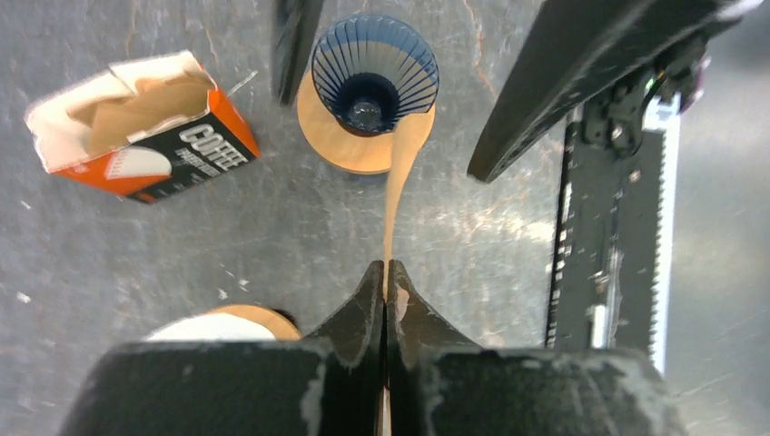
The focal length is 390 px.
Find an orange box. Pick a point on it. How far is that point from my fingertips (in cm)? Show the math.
Where the fingertips would meet: at (386, 268), depth ≈ 14.9 cm
Orange box: at (153, 97), depth ≈ 33.0 cm
Ahead = object depth - fingertip depth = 33.0 - 14.9 = 18.1 cm
Right of the fingertips ≈ -19.9 cm
Down from the fingertips ≈ -12.2 cm
Total distance = √(ahead² + right² + down²) = √(18.1² + (-19.9)² + (-12.2)²) = 29.5 cm
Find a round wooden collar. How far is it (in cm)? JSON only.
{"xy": [357, 153], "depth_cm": 33.5}
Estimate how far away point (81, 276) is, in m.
0.411
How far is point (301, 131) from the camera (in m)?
0.445
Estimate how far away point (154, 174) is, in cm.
36.9
